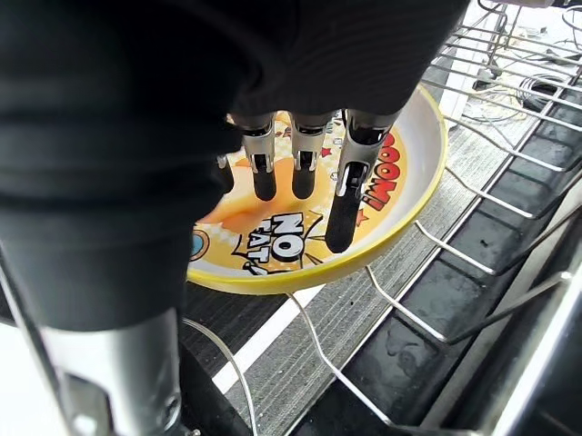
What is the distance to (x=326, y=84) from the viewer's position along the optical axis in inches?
2.57

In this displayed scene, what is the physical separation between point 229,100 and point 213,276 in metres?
0.09

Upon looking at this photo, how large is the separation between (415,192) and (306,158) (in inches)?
2.35

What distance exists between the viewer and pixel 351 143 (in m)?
0.11

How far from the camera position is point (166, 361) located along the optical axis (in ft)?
0.23

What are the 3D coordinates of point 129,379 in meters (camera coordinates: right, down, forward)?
(-0.033, 0.033, 0.064)

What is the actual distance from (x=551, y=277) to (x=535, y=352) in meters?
0.03

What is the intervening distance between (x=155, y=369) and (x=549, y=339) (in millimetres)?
117

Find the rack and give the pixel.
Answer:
(473, 300)

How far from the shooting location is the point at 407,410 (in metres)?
0.14

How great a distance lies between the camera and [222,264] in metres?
0.15

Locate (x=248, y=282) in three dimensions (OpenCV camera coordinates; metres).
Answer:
(-0.013, 0.022, 0.127)

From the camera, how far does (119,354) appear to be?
6.1 centimetres

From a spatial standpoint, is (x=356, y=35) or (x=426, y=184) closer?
(x=356, y=35)

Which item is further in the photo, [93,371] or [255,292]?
[255,292]

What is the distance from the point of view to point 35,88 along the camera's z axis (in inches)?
1.49

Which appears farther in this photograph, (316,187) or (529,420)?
(316,187)

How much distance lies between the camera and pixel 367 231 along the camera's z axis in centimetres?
15.0
